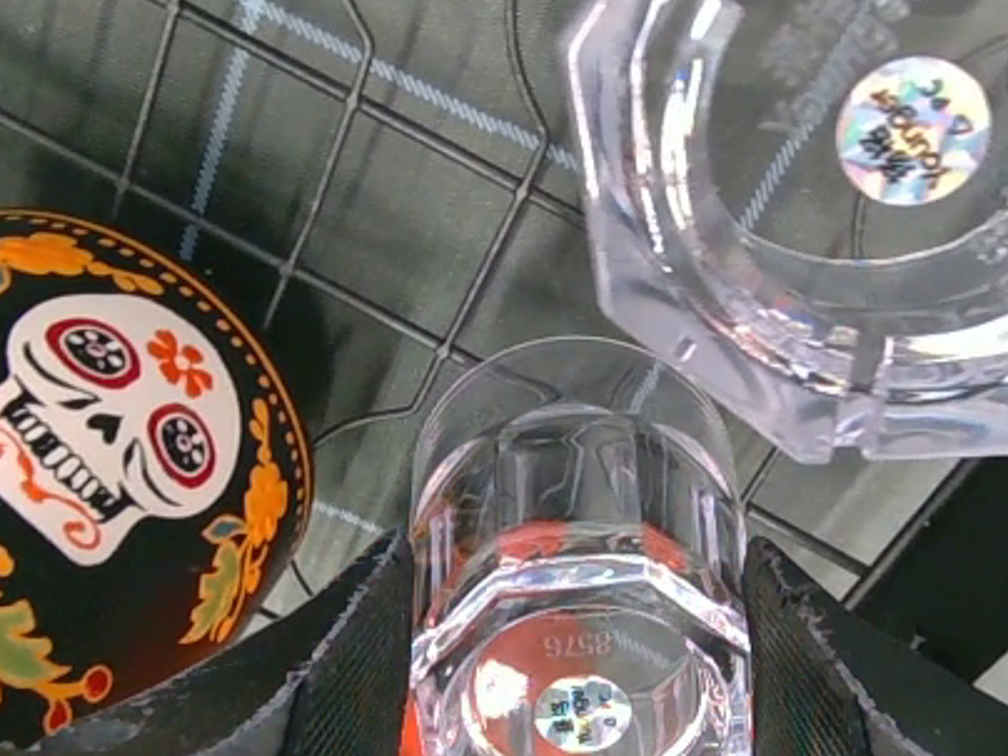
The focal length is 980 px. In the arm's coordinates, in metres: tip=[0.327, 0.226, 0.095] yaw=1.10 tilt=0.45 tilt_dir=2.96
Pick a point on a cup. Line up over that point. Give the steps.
Cup: at (582, 687)
Spot straight below the gripper: (581, 556)
Offset right in the picture ≈ 0.004 m
Offset up in the picture ≈ -0.008 m
Picture right, in the arm's axes = (cos(yaw), sin(yaw)) = (cos(1.10), sin(1.10)) = (0.454, 0.891)
Picture up, in the arm's axes = (-sin(yaw), cos(yaw)) = (-0.891, 0.454)
Move = offset right × picture right + offset up × picture up = 0.004 × (0.454, 0.891) + (-0.008) × (-0.891, 0.454) = (0.009, 0.000) m
Goal = tip + move = (0.327, 0.226) + (0.009, 0.000) = (0.336, 0.226) m
Distance to move = √(0.009² + 0.000²) = 0.009 m
Lined up to begin with (within 0.02 m)? 0.009 < 0.02, so yes
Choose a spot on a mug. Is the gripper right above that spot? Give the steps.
Mug: at (56, 462)
Spot straight below the gripper: (581, 556)
Offset right in the picture ≈ -0.076 m
Offset up in the picture ≈ 0.015 m
Picture right, in the arm's axes = (cos(yaw), sin(yaw)) = (cos(1.10), sin(1.10)) = (0.454, 0.891)
Picture up, in the arm's axes = (-sin(yaw), cos(yaw)) = (-0.891, 0.454)
Move = offset right × picture right + offset up × picture up = -0.076 × (0.454, 0.891) + 0.015 × (-0.891, 0.454) = (-0.048, -0.061) m
Goal = tip + move = (0.327, 0.226) + (-0.048, -0.061) = (0.279, 0.165) m
Distance to move = √((-0.048)² + (-0.061)²) = 0.078 m
Lined up (within 0.02 m)? 0.078 ≥ 0.02, so no
